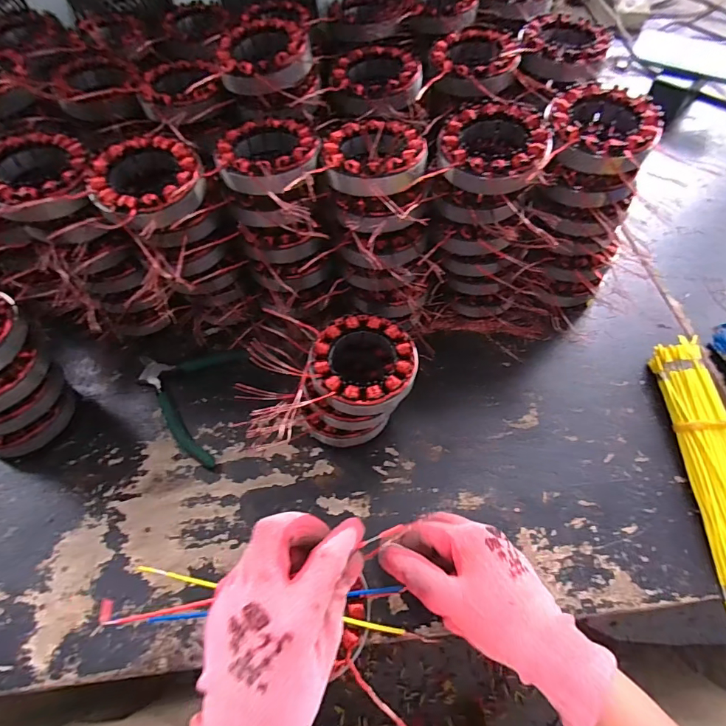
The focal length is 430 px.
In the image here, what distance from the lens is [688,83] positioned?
63.8 centimetres

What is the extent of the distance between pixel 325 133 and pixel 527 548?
1.281 feet

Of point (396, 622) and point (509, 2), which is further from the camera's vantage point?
point (509, 2)

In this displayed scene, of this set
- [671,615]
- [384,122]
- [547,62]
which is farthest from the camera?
[671,615]

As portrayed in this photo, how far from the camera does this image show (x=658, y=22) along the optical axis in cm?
79.6

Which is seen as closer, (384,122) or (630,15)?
(384,122)

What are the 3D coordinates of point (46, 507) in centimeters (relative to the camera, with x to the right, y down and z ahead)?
(-28.2, 12.9, 38.4)

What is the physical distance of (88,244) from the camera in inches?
14.87

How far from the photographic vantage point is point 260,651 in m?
0.22

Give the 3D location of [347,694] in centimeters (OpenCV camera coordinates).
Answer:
(-2.7, 58.2, 75.7)

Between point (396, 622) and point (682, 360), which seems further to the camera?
point (682, 360)

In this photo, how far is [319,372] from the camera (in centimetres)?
35.0

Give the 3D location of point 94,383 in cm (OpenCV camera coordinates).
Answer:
(-28.5, 2.2, 45.9)

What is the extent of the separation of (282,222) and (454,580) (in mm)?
297

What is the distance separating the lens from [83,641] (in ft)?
1.07

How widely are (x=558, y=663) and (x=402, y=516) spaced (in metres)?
0.16

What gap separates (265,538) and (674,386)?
393mm

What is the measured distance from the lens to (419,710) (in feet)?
2.34

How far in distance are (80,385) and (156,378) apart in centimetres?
8.6

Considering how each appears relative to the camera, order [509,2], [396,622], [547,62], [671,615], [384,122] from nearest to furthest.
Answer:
[396,622], [384,122], [547,62], [509,2], [671,615]

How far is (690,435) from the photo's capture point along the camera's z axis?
38.3 cm

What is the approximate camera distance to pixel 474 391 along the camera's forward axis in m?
0.44

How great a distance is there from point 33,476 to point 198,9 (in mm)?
547
